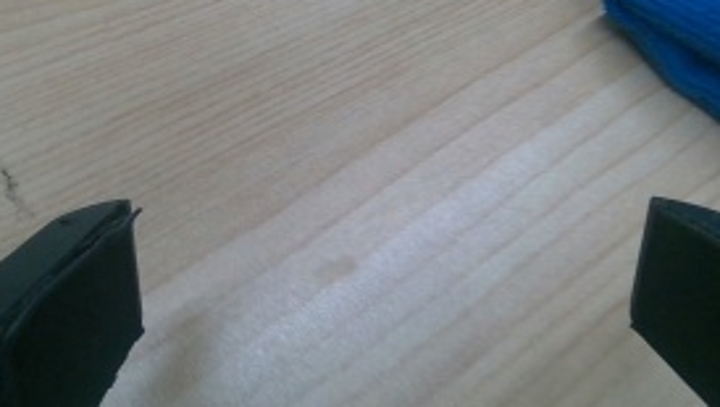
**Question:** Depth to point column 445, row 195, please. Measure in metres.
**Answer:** 0.140 m

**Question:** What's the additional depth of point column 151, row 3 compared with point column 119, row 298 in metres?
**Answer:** 0.078 m

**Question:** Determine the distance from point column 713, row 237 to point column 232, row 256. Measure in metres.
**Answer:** 0.091 m

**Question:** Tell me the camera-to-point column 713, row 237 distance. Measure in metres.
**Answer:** 0.079 m

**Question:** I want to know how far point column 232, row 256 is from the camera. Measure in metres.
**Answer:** 0.128 m

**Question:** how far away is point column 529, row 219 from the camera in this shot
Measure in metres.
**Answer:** 0.139 m

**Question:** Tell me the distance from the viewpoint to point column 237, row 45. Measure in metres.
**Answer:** 0.154 m

